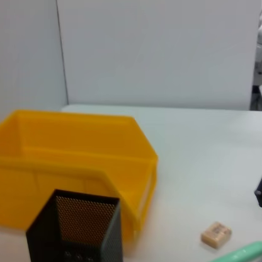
Let's figure out how wide the eraser at (216, 235) is. No need to be exact.
=> 3 cm
